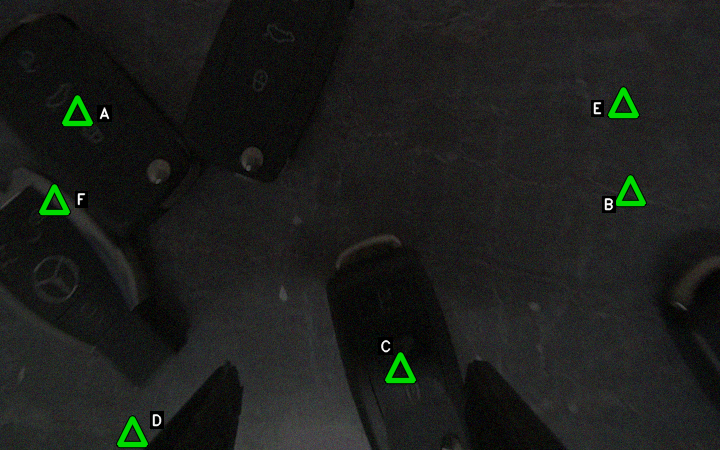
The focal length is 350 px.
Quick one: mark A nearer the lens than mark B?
Yes

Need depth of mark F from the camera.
0.10m, roughly.

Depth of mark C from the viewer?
Mark C sits about 0.11m away.

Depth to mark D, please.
Close to 0.13m.

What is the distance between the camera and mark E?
Maybe 0.12m.

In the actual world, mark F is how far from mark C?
approx 0.11m

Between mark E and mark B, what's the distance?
Best guess: 0.03m.

